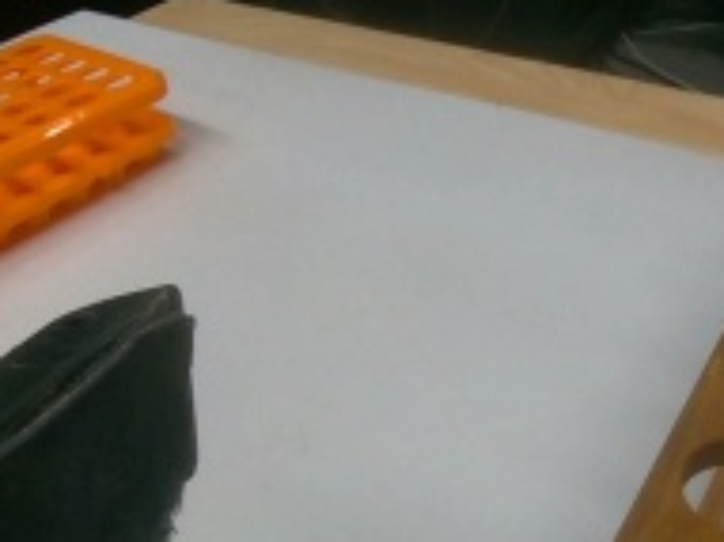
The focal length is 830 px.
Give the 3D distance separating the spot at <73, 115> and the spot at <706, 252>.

313 millimetres.

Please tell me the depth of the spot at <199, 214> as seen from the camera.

432 millimetres.

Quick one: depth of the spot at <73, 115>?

439 millimetres.

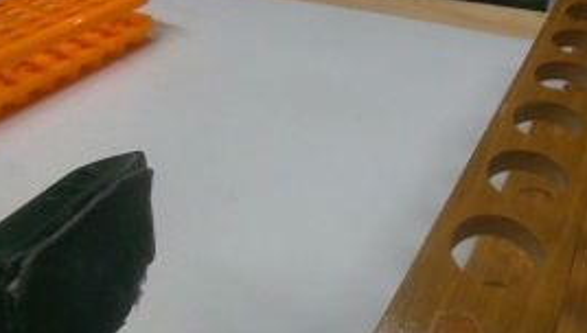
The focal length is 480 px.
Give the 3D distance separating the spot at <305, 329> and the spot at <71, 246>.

151 millimetres.

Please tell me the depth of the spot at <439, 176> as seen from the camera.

258 millimetres.

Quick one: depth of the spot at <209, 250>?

245 millimetres.

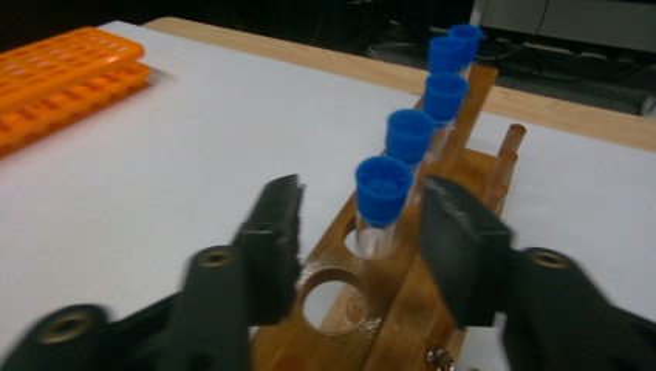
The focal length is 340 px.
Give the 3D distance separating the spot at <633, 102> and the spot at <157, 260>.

1900 millimetres.

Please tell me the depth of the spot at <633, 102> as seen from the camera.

1424 millimetres.

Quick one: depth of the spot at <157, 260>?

229 millimetres.

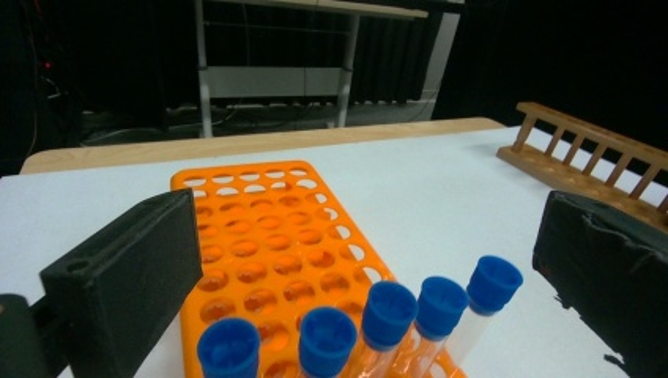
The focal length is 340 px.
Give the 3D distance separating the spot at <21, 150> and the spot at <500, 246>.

1463 millimetres.

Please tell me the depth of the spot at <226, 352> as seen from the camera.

92 millimetres.

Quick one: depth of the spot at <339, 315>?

103 millimetres.

